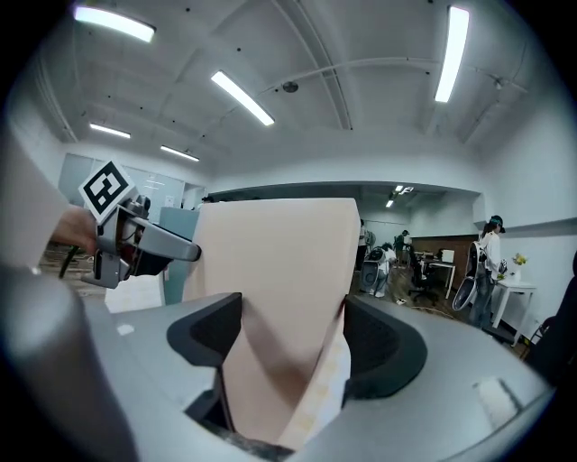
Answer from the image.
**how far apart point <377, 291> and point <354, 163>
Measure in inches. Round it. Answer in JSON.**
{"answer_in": 98}

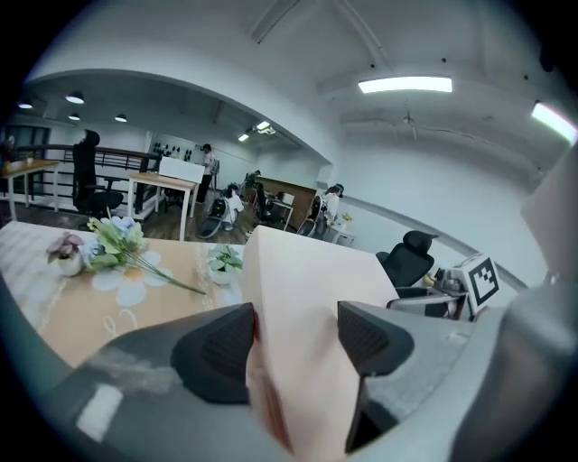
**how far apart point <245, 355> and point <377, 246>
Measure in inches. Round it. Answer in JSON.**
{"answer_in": 108}

